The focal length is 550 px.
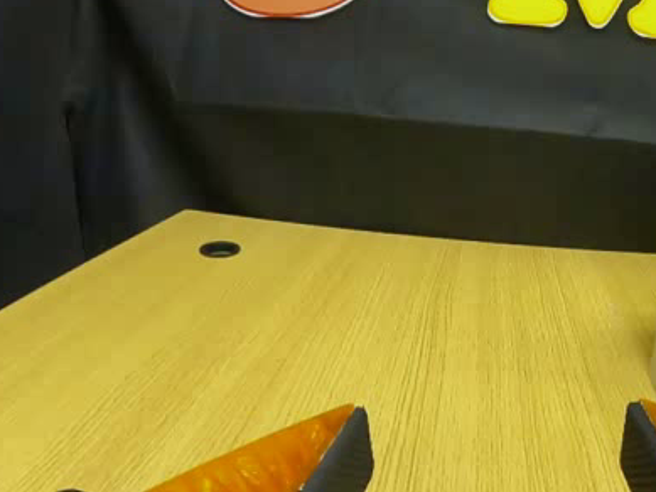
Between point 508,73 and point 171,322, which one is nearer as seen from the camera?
point 171,322

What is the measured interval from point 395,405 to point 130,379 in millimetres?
203

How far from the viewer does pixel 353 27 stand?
674mm

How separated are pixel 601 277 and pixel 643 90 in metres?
0.289

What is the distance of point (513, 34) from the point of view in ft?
2.026

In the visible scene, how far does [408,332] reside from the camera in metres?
0.469

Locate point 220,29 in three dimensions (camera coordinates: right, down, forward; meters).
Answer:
(-0.176, -0.342, 0.722)

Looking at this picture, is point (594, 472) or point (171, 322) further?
point (171, 322)

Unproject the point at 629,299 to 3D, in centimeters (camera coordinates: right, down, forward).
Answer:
(31.7, 7.2, 51.0)

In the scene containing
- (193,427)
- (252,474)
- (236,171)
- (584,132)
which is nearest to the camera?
(252,474)

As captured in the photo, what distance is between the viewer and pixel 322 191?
75.3 cm

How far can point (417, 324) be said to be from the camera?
0.485 m

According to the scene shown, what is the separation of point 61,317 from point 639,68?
2.458ft

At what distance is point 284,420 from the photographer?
35.4cm

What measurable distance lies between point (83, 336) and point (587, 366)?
1.429ft

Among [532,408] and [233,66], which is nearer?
[532,408]

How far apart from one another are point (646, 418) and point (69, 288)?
555mm

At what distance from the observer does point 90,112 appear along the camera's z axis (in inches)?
31.54

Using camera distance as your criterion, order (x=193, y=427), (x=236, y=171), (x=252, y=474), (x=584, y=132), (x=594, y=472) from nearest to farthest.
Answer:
(x=252, y=474), (x=594, y=472), (x=193, y=427), (x=584, y=132), (x=236, y=171)

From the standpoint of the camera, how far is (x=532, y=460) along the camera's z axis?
30.0cm

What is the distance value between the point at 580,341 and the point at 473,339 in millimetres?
98

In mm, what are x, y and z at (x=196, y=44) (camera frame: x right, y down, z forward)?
(-212, -320, 735)

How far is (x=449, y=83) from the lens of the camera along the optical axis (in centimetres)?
65.5
